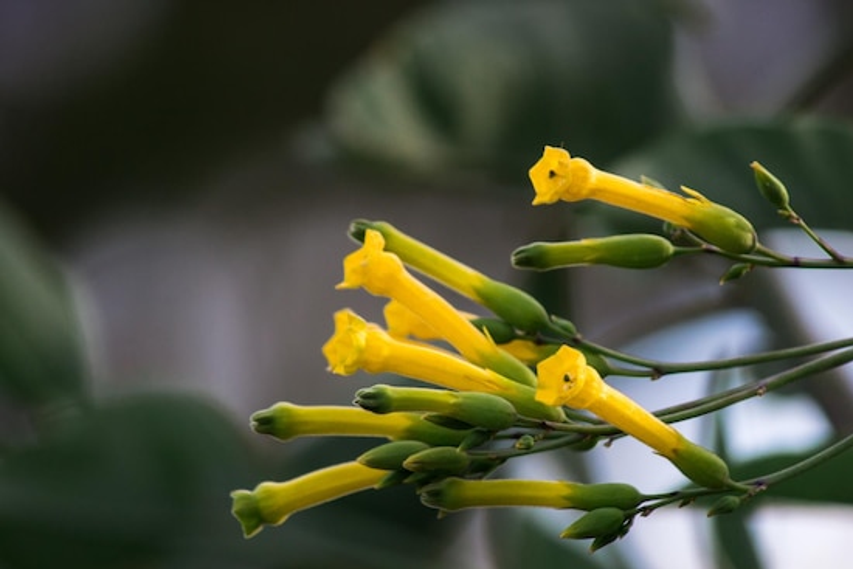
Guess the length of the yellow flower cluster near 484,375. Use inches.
Best guess, 3.3in.

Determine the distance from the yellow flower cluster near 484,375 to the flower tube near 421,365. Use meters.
My estimate is 0.009m.

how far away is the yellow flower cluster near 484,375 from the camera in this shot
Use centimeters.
I'd say 26.8cm.

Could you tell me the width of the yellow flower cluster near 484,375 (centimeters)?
Somewhere near 5.5cm.

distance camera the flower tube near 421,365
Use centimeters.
26.8cm.

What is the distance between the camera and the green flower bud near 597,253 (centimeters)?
About 27.4cm.

